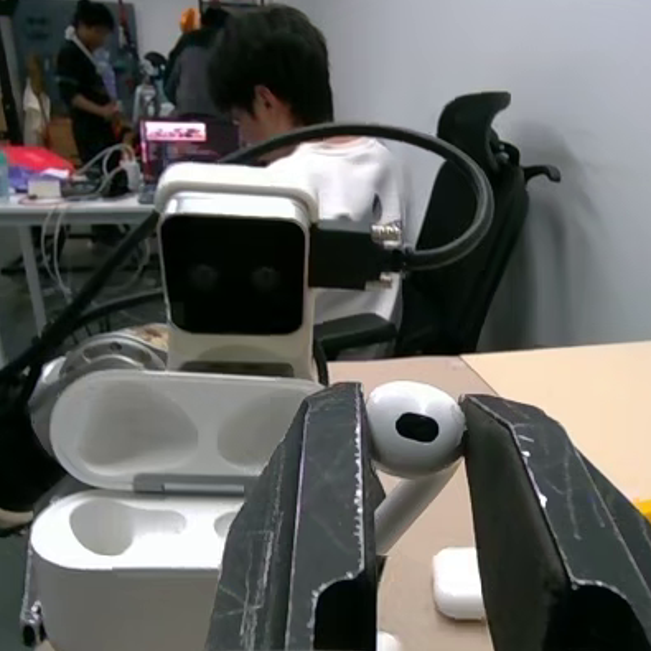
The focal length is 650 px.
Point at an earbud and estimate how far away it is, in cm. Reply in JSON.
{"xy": [414, 419], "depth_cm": 9.8}
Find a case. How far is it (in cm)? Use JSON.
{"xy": [168, 449], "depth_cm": 15.1}
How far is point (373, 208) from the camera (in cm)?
127.6
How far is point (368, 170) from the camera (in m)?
1.249
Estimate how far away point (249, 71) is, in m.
1.100
